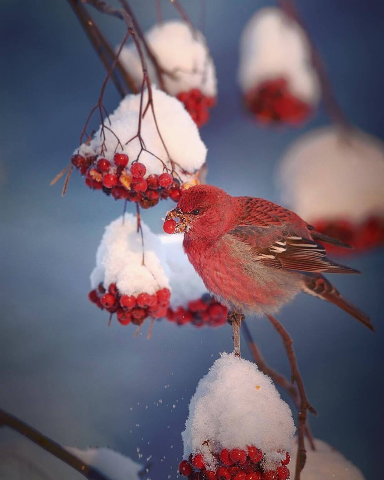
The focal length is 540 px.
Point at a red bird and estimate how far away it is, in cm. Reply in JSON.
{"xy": [256, 252], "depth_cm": 42.4}
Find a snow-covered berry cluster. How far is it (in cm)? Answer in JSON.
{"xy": [277, 68], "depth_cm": 62.1}
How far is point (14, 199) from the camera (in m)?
0.499
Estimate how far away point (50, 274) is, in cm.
52.1
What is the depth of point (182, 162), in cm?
40.2
